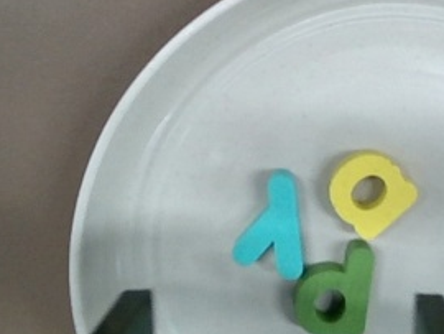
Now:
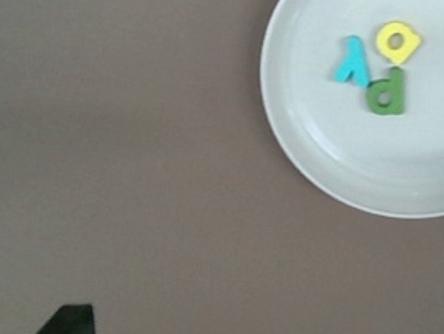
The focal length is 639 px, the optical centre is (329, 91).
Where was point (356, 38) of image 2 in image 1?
[287, 177]
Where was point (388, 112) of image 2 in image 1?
[336, 332]
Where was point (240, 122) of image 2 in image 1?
[26, 323]
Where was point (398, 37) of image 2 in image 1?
[375, 183]
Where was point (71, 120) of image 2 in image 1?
out of view
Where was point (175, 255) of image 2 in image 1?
out of view
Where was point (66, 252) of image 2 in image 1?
out of view
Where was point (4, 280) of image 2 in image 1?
out of view
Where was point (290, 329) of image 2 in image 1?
out of view
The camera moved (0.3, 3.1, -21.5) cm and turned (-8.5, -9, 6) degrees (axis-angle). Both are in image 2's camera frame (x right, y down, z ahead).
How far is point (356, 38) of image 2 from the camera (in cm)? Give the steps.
Same point in image 1: (287, 177)
Lens distortion: small
Without the rotation = (287, 177) rotated by (8.5, 9, -6) degrees = (392, 80)
Parallax in y = 80 - 38 = 42 px
Pixels from centre = 80 - 91 = -11 px
Depth = (focal length · move down - pixels from centre · move ahead) / parallax = (639 · 3.1 - (-11) · (-21.5)) / 42 = (1980.9 - 236.5) / 42 = 1744.4 / 42 = 41.5 cm
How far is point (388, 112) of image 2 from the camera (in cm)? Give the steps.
Same point in image 1: (336, 332)
Lens distortion: small
Without the rotation = (336, 332) rotated by (8.5, 9, -6) degrees = (455, 225)
Parallax in y = 225 - 112 = 113 px
Pixels from centre = 225 - 91 = 134 px
Depth = (focal length · move down - pixels from centre · move ahead) / parallax = (639 · 3.1 - 134 · (-21.5)) / 113 = (1980.9 - (-2881)) / 113 = 4861.9 / 113 = 43.0 cm
